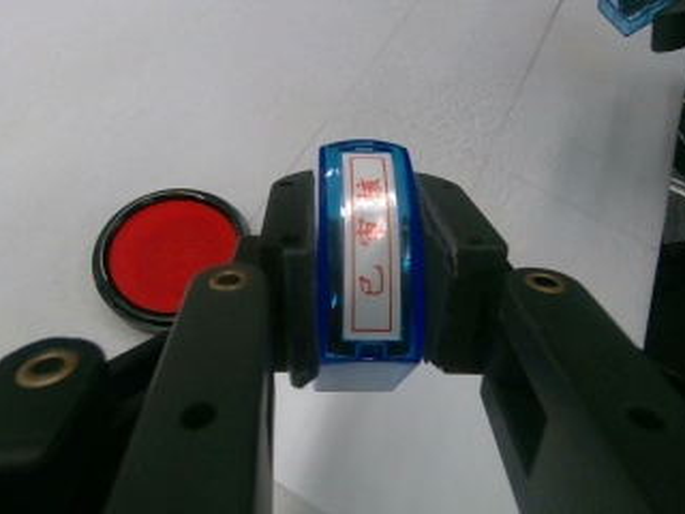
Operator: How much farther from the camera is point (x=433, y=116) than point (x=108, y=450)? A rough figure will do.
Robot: 222 mm
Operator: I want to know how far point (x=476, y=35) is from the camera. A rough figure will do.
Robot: 328 mm
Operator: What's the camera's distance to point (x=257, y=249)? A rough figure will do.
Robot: 93 mm
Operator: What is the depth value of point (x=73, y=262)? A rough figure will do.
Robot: 204 mm
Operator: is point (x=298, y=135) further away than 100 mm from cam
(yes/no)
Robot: yes
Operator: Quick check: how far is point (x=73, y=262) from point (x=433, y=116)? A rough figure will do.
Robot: 211 mm
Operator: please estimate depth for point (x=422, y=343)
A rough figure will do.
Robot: 98 mm
